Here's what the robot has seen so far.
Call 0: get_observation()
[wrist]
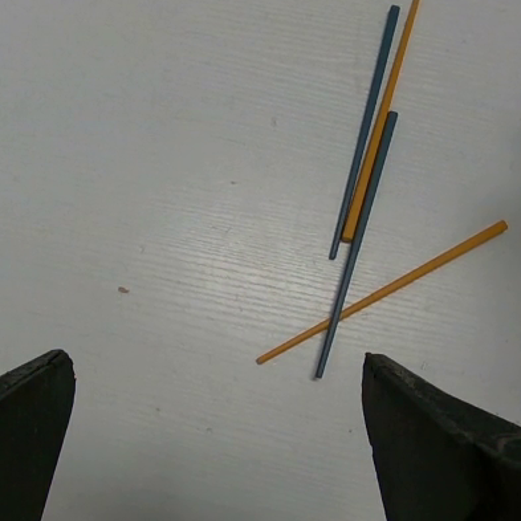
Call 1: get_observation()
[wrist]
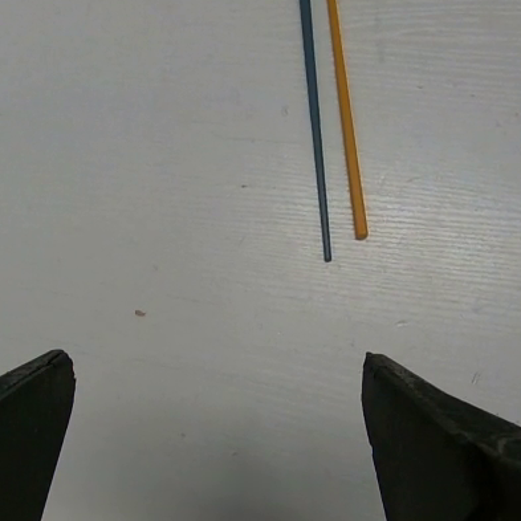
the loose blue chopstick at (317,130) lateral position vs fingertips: right: 5.3cm
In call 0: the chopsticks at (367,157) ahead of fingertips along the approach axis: 21.5cm
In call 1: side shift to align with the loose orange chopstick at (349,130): right: 7.1cm
